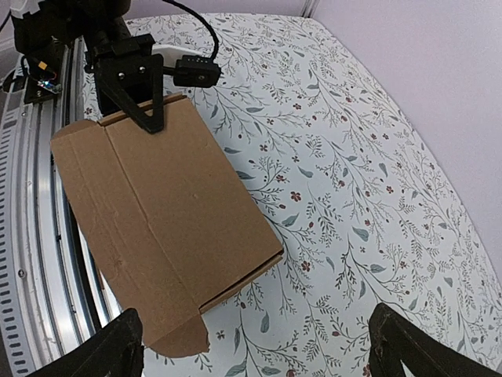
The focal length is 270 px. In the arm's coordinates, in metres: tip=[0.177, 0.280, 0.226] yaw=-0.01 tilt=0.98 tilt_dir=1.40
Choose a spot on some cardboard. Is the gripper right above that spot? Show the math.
Cardboard: pixel (178, 236)
Spot straight below the gripper: (210, 327)
Gap right in the picture ≈ -0.037 m
Gap up in the picture ≈ 0.068 m
Picture right, in the arm's axes = (cos(yaw), sin(yaw)) = (cos(-0.01), sin(-0.01)) = (1.000, -0.010)
Picture up, in the arm's axes = (-sin(yaw), cos(yaw)) = (0.010, 1.000)
Move = gap right · picture right + gap up · picture up = -0.037 · (1.000, -0.010) + 0.068 · (0.010, 1.000) = (-0.036, 0.068) m
New position = tip + move = (0.177, 0.280) + (-0.036, 0.068) = (0.141, 0.348) m
Distance to move = √((-0.036)² + 0.068²) = 0.077 m
Lined up (within 0.02 m)? 0.077 ≥ 0.02, so no
